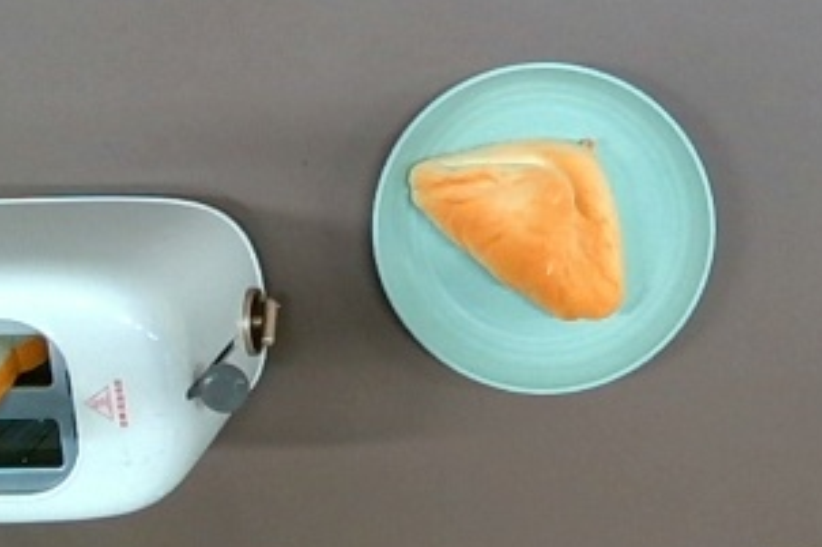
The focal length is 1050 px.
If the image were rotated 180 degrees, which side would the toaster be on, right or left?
Right
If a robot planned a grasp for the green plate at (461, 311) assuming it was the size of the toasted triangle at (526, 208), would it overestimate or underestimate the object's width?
Underestimate
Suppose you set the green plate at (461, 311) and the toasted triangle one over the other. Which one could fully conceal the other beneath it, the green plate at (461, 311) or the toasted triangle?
The green plate
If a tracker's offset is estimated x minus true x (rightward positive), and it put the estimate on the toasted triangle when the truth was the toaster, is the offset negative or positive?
Positive
